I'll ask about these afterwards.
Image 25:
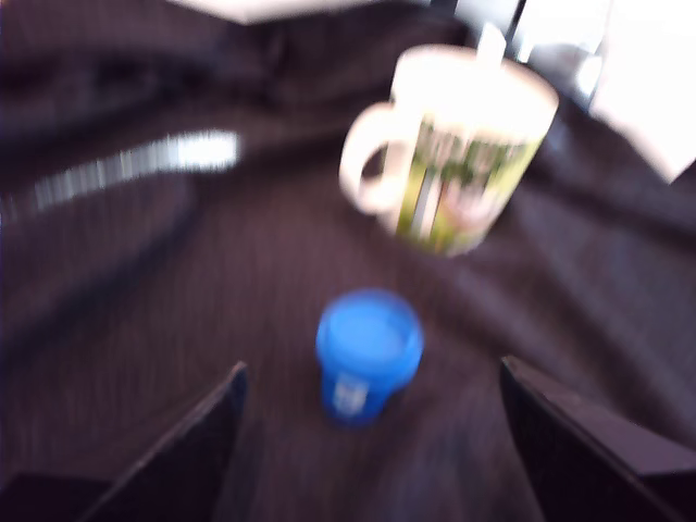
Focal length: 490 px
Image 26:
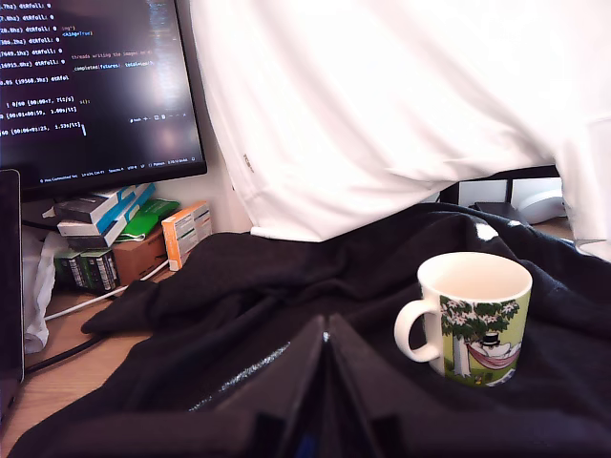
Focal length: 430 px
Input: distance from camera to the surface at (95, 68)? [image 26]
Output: roughly 50.0 cm
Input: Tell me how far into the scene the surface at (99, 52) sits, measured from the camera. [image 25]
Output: roughly 30.7 cm
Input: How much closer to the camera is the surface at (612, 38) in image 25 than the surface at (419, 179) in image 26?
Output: 9.6 cm
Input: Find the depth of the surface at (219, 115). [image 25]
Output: roughly 31.7 cm
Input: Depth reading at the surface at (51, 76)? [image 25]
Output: roughly 28.9 cm
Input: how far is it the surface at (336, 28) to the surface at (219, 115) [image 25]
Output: roughly 11.8 cm
